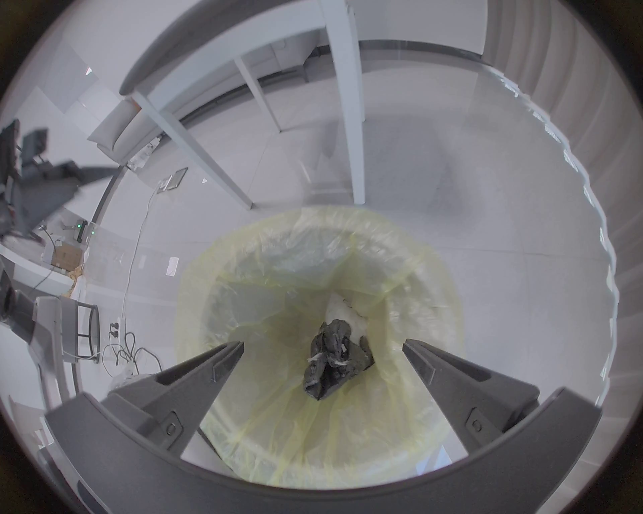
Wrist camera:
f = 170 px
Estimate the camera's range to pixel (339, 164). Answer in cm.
48.1 cm
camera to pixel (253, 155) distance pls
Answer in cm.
60.9 cm
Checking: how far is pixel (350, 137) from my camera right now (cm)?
24.8 cm
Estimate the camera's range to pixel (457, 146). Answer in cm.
40.8 cm
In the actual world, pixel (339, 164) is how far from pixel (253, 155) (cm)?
37.5 cm
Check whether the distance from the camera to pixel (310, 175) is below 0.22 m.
no
